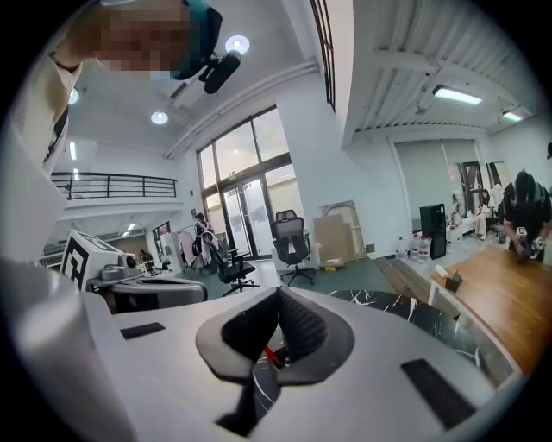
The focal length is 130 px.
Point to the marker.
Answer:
(271,354)

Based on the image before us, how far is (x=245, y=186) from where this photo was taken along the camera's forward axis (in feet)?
12.126

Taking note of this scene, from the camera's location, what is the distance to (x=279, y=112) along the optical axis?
2.862 metres

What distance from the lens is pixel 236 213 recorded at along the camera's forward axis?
3.868 metres

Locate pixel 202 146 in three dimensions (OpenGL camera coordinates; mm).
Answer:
(-2846, 2781, -4136)

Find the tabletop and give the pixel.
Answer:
(415, 315)

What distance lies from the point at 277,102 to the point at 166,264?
7.436m

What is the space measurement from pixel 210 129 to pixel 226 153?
1086 millimetres

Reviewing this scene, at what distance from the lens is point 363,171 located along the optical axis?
245.4cm

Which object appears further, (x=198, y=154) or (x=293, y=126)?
(x=198, y=154)

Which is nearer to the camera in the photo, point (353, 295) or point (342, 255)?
point (353, 295)

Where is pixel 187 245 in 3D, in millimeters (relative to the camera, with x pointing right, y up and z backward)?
(-2970, -848, -3760)

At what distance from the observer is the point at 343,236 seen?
8.309ft

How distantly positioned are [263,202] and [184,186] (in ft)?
10.926

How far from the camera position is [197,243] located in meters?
3.509

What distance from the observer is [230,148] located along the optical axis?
3.756 meters

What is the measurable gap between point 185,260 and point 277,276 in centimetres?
337.5

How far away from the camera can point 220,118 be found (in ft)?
10.943

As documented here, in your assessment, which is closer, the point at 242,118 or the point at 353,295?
the point at 353,295
